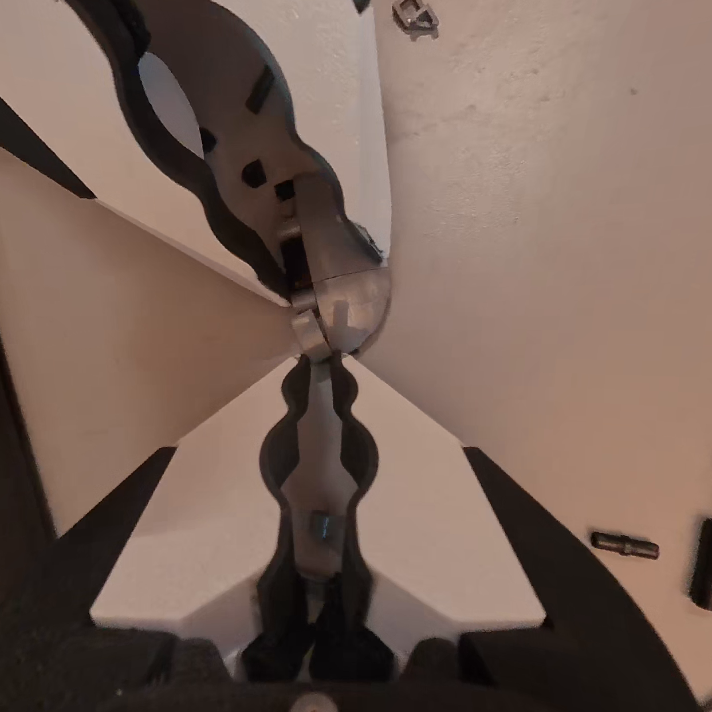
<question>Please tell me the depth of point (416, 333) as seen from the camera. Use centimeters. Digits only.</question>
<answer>15.7</answer>
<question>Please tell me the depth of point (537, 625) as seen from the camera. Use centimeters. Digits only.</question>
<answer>6.2</answer>
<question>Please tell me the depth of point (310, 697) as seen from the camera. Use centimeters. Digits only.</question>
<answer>4.8</answer>
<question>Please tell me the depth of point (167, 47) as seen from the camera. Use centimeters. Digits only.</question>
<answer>18.5</answer>
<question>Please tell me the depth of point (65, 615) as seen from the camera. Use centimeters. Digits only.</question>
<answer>5.7</answer>
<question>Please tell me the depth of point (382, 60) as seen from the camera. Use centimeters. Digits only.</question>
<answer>16.8</answer>
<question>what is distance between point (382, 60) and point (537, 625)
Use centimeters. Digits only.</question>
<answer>17.2</answer>
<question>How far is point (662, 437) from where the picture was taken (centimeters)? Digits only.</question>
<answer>14.0</answer>
